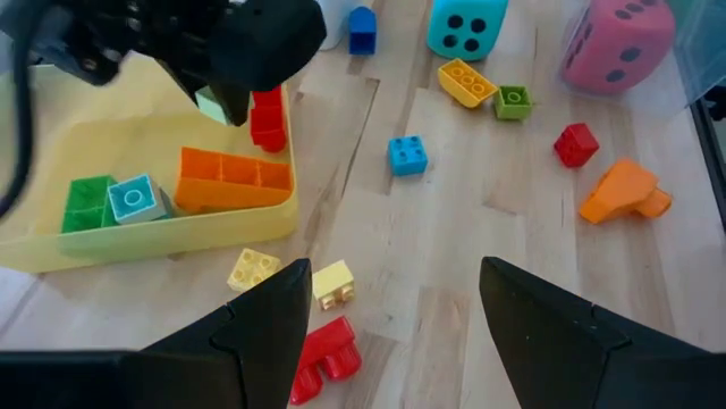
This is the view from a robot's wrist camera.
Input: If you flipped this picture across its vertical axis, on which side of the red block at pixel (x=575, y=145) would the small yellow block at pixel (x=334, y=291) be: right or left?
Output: right
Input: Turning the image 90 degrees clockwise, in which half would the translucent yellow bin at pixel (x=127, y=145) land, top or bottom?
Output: top
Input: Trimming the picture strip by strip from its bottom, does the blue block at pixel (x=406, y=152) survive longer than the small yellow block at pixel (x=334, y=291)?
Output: yes
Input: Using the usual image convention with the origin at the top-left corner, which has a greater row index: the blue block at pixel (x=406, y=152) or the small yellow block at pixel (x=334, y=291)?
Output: the small yellow block
